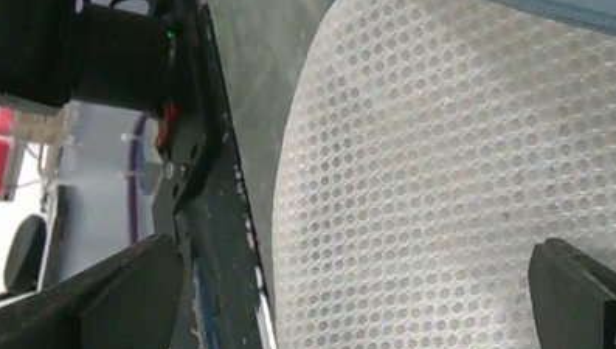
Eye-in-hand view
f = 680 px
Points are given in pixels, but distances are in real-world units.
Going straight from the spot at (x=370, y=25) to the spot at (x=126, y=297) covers 3.5 inches.
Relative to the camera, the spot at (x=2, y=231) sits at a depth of 114.0 inches.
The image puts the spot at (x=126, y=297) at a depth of 4.8 inches.
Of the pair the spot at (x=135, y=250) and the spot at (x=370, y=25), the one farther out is the spot at (x=370, y=25).
